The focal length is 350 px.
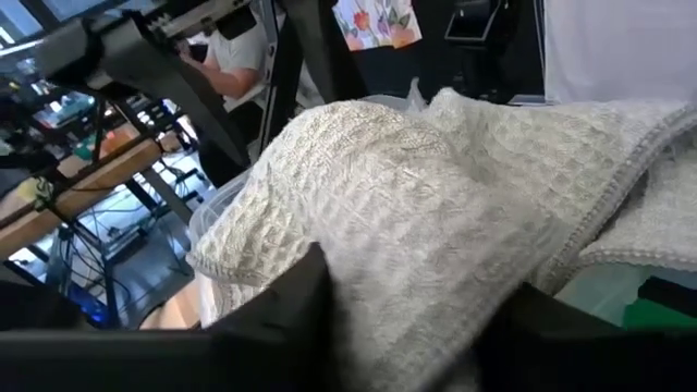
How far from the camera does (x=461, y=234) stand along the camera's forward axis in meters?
0.073

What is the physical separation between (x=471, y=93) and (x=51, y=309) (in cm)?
53.7

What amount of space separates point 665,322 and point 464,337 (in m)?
0.227

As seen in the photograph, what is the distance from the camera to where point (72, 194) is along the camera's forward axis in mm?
1227

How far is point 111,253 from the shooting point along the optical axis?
2.014 metres

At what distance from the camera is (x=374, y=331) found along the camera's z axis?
78 millimetres

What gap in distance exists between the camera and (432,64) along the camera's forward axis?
82.09 inches

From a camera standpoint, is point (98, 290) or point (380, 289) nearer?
point (380, 289)

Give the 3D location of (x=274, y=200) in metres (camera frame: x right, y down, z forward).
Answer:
(-0.026, 0.000, 0.118)

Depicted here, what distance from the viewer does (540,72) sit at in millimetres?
1744

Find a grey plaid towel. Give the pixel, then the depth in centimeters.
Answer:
(414, 207), 8.0 centimeters

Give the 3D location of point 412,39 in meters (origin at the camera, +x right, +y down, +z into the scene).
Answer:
(0.357, -0.945, 2.075)

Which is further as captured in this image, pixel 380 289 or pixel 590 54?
pixel 590 54

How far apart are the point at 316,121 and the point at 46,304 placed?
1.086 feet

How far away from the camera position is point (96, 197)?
50.21 inches

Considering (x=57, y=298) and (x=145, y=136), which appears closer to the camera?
(x=57, y=298)

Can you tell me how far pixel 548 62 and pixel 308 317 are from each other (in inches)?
75.36

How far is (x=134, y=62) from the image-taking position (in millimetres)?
170
